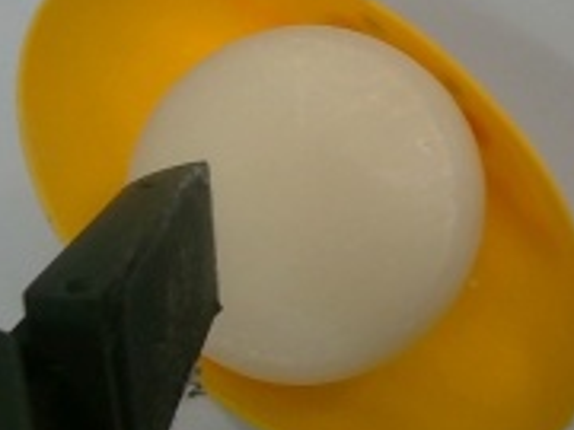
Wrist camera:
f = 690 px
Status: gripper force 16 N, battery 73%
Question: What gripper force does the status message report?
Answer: 16 N

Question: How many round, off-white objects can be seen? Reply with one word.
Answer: One

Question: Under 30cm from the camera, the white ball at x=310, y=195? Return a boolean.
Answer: true

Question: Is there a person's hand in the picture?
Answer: No, there isn't.

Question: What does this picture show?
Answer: A dark gripper finger reaches in front of a round, off-white object resting on something yellow and curved, with a pale surface behind.

